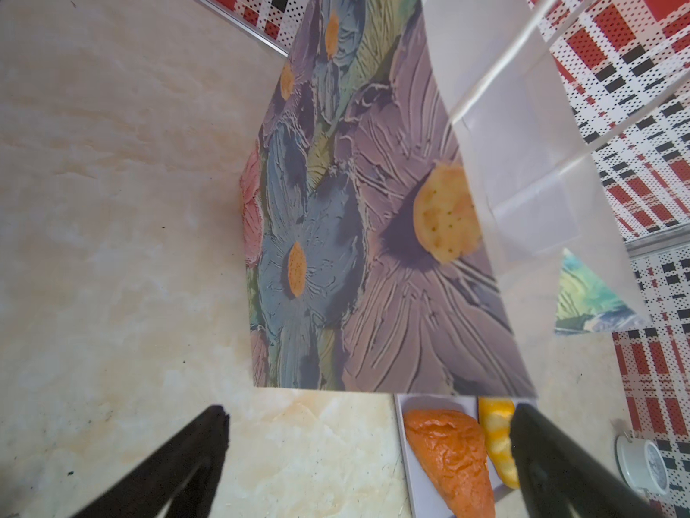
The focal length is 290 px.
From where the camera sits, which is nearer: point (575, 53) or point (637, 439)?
point (575, 53)

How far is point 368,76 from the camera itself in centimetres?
12.2

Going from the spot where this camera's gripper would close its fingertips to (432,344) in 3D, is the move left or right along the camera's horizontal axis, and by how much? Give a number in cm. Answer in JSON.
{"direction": "right", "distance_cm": 2.1}

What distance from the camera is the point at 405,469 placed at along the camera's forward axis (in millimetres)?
324

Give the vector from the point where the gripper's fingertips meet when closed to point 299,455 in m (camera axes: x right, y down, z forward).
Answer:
(-0.049, 0.125, 0.190)

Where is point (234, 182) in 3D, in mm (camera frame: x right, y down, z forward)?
(-121, -80, 335)

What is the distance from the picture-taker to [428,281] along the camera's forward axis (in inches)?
3.70

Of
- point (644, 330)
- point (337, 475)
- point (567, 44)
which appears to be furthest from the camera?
point (644, 330)

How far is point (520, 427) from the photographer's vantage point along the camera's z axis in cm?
8.3

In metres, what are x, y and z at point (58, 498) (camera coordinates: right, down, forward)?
(-0.190, 0.149, 0.213)

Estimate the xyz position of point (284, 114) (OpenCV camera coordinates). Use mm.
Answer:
(-42, -96, 211)

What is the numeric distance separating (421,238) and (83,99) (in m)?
0.357

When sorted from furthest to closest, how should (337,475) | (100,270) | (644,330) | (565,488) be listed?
1. (644,330)
2. (337,475)
3. (100,270)
4. (565,488)

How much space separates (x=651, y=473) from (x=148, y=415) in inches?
30.80

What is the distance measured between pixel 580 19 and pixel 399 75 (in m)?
0.451

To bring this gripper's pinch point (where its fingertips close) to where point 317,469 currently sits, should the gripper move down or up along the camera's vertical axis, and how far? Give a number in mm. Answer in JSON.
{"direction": "down", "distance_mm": 140}

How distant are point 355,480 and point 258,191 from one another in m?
0.285

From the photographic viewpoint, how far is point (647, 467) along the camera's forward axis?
0.481m

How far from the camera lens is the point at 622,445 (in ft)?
1.707

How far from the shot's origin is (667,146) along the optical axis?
0.480m

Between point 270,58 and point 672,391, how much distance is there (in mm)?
1003

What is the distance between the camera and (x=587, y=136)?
501mm

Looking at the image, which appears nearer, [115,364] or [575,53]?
[115,364]

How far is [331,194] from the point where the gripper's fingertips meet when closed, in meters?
0.099

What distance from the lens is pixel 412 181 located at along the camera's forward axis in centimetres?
10.0

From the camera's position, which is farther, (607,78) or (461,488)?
(607,78)

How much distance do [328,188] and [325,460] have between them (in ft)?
0.860
